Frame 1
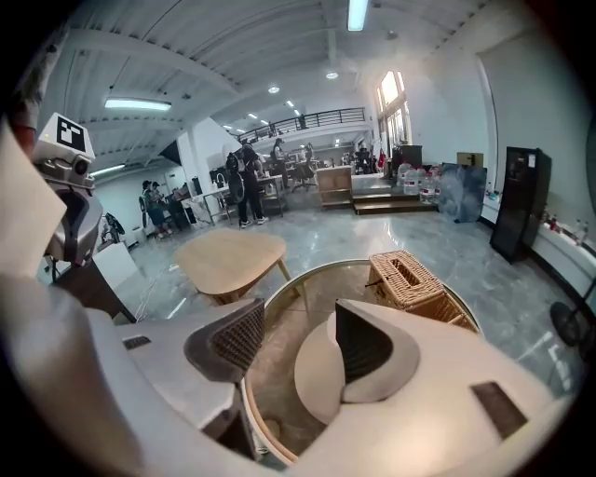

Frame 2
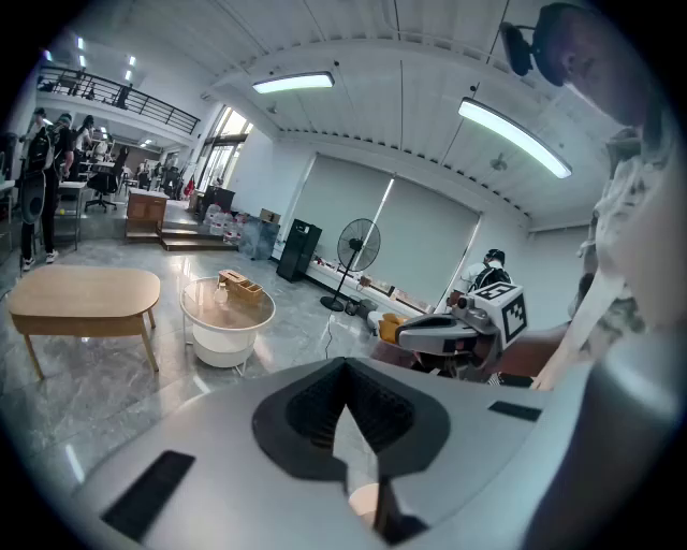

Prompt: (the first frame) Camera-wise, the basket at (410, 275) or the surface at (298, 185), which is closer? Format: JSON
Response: {"value": "basket at (410, 275)"}

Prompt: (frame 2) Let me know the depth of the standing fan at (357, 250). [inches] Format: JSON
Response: {"value_in": 96.0}

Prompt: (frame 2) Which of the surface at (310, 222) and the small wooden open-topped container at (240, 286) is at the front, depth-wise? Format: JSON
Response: {"value": "small wooden open-topped container at (240, 286)"}

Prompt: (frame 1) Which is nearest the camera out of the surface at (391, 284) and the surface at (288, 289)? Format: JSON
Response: {"value": "surface at (391, 284)"}

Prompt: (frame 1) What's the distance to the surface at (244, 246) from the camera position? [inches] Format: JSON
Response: {"value_in": 31.8}

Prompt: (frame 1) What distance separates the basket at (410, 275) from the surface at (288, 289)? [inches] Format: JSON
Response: {"value_in": 14.8}

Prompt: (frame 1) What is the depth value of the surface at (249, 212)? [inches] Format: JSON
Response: {"value_in": 109.3}

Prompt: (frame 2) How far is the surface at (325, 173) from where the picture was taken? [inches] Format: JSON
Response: {"value_in": 123.2}

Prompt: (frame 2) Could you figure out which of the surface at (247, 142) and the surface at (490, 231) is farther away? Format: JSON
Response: {"value": "surface at (247, 142)"}

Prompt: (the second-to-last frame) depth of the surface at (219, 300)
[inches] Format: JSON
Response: {"value_in": 20.0}

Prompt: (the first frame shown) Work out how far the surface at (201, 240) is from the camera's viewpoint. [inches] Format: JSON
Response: {"value_in": 40.9}

